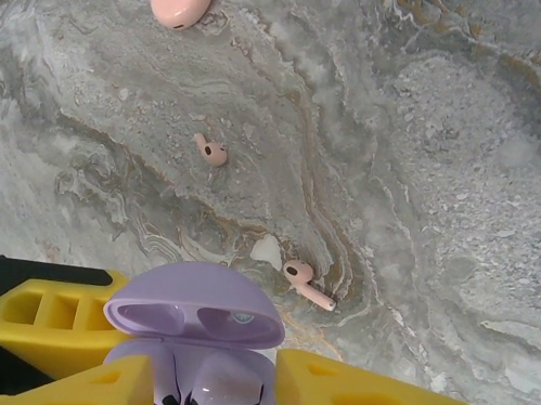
Input: In a NumPy image array indexed as img[row, col] with row 0 at the top, is the row index of the pinkish-white earbud at (297,271) larger than that of the lilac earbud at (227,384)?
Output: no
Input: If a fog effect that thickens with distance were added to this image, which of the lilac earbud at (227,384) or the pinkish-white earbud at (297,271) would stay more clearly visible?
Output: the lilac earbud
